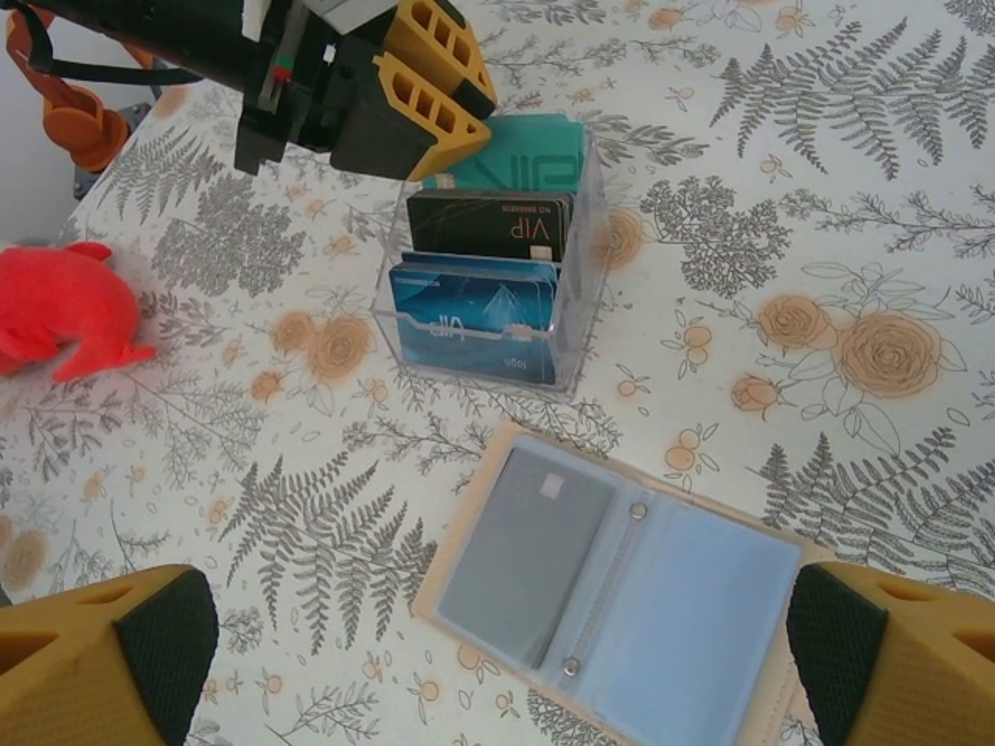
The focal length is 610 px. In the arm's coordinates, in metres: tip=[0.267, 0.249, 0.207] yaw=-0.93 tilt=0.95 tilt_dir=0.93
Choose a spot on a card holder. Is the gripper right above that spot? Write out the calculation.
Card holder: pixel (684, 623)
Where the gripper would land: (668, 631)
Offset right in the picture ≈ 0.007 m
Offset up in the picture ≈ 0.003 m
Picture right, in the arm's axes = (cos(yaw), sin(yaw)) = (cos(-0.93), sin(-0.93)) = (0.598, -0.802)
Picture up, in the arm's axes = (-sin(yaw), cos(yaw)) = (0.802, 0.598)
Move = offset right × picture right + offset up × picture up = 0.007 × (0.598, -0.802) + 0.003 × (0.802, 0.598) = (0.007, -0.004) m
Target = tip + move = (0.267, 0.249) + (0.007, -0.004) = (0.274, 0.245) m
Distance to move = √(0.007² + (-0.004)²) = 0.008 m
Lined up (within 0.02 m)? 0.008 < 0.02, so yes
